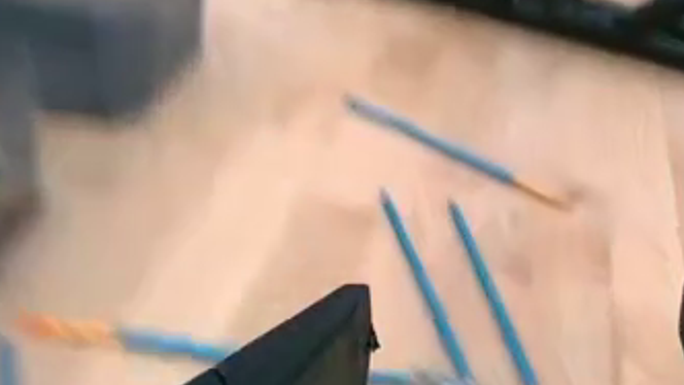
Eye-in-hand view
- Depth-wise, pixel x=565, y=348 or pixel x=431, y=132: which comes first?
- The nearer one is pixel x=565, y=348.
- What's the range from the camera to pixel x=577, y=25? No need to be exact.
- That's 57 centimetres.
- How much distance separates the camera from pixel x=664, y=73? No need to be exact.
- Estimated at 56 centimetres.
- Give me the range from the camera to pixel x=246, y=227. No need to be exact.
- Maybe 38 centimetres.
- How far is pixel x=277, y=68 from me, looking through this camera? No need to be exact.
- Somewhere near 50 centimetres.
